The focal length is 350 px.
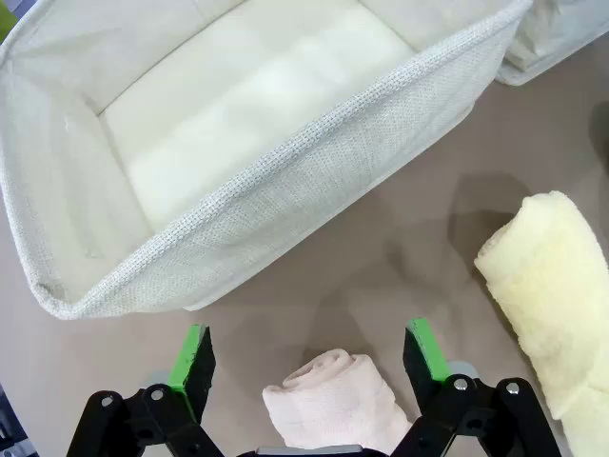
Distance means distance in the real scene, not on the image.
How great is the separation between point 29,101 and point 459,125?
1.037 ft

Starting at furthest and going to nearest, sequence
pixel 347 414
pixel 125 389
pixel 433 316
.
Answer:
pixel 125 389 → pixel 433 316 → pixel 347 414

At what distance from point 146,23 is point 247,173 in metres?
0.22

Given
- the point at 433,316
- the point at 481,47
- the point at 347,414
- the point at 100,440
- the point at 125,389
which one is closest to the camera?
the point at 100,440

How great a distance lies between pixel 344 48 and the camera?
254 mm

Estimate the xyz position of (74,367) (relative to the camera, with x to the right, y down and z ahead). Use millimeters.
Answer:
(-217, 127, 258)

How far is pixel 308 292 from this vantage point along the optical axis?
24.0cm

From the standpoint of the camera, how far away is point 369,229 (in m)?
0.24

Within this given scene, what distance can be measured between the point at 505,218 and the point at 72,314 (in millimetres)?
273

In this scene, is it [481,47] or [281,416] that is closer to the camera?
[481,47]

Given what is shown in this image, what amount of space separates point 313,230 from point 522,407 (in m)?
0.18

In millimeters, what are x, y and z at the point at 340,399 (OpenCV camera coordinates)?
(23, 107, 204)

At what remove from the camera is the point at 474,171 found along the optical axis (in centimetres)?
23.5

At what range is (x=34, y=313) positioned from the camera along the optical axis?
0.27 m

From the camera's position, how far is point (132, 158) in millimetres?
265

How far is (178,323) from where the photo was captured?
250 mm

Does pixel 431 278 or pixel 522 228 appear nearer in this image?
pixel 522 228

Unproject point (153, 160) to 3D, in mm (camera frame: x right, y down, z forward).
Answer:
(-124, -61, 262)

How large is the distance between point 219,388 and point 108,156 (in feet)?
0.69

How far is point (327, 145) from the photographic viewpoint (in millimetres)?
121

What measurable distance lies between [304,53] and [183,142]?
0.404ft

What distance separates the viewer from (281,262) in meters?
0.24
